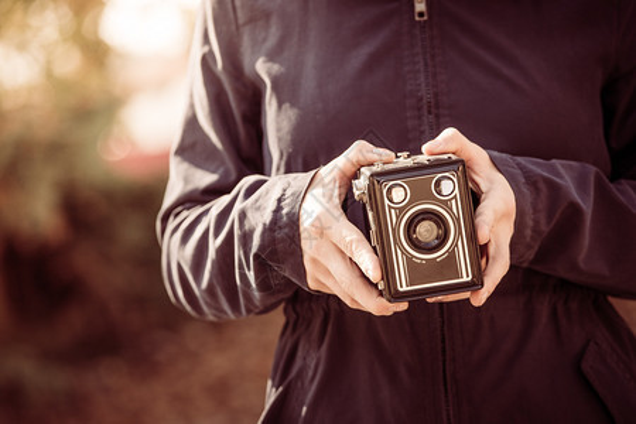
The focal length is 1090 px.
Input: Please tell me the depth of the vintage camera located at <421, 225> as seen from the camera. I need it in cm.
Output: I'd say 88.4 centimetres.
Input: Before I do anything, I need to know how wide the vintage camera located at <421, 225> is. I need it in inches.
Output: roughly 3.4 inches
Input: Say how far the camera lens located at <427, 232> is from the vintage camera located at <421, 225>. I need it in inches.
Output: 0.3 inches
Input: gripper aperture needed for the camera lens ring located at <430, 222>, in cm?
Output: My estimate is 4.7 centimetres.
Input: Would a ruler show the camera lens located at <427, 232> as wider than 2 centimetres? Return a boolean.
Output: true
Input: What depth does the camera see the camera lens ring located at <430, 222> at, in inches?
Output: Looks like 34.8 inches.
